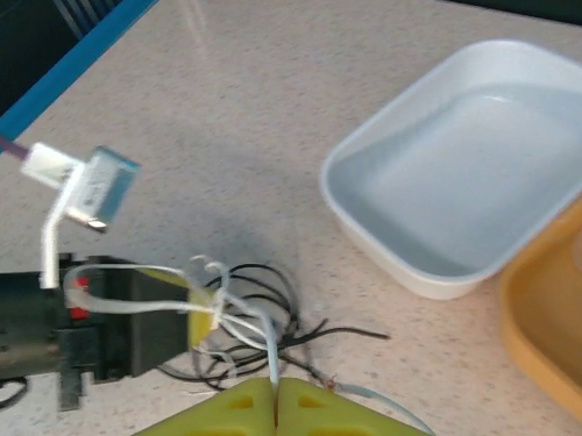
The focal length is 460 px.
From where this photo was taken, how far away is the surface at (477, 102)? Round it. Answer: 47 centimetres.
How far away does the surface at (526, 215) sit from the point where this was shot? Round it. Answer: 40 centimetres.
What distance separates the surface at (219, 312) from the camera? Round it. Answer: 28 centimetres.
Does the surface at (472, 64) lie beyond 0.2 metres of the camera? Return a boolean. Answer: True
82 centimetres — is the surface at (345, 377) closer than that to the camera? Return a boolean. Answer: True
